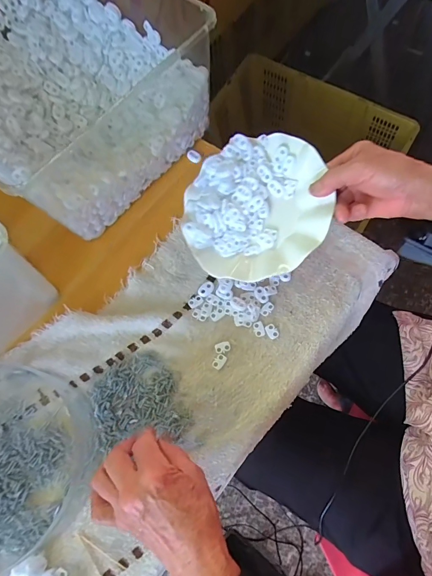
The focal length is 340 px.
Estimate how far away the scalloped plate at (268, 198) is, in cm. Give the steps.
Edge pixels: (183, 205), (335, 205)
Physical size ≈ 18.3 cm
Size in the image = 335 − 183 = 152 px
Distance from the camera = focal length × physical size ÷ size in the image = 340 × 18.3 ÷ 152 = 40.9 cm
